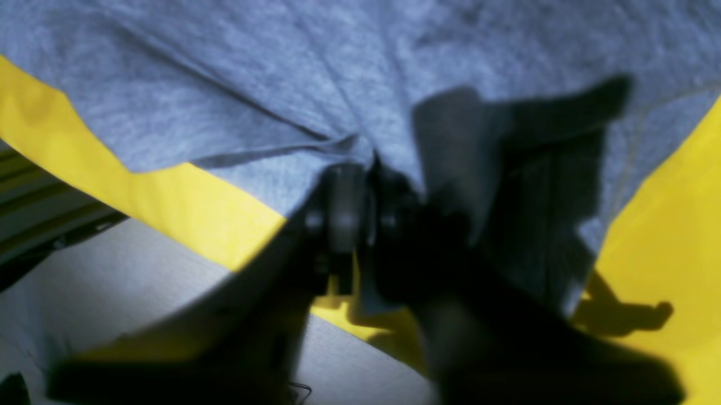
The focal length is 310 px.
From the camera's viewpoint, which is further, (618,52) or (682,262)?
(682,262)

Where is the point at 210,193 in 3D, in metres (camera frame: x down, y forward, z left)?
(-0.005, 0.147, 0.073)

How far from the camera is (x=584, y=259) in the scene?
0.102 m

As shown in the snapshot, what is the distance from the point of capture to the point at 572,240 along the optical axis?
0.330 feet

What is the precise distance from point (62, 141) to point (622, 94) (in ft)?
0.770

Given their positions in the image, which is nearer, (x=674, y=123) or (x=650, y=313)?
(x=674, y=123)

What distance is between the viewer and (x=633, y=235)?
12.1 cm

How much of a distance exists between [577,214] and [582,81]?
4.1cm

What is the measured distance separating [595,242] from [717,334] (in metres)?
0.096

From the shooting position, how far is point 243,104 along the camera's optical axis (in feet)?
0.385

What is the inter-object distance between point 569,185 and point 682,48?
47 millimetres

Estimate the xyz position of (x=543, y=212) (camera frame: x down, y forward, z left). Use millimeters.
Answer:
(3, 100, -59)

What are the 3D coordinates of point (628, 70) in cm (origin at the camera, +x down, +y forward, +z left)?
(-3.8, 8.8, -7.7)

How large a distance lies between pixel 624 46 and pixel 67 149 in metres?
0.234

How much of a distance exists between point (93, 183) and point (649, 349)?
11.16 inches

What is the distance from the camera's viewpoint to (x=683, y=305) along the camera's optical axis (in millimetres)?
129

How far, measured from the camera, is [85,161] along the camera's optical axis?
0.507 feet

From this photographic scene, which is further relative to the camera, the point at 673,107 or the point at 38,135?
the point at 38,135

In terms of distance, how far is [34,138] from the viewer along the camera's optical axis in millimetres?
155

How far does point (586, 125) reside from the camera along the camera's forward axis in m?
0.094

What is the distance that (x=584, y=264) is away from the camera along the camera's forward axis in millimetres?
103
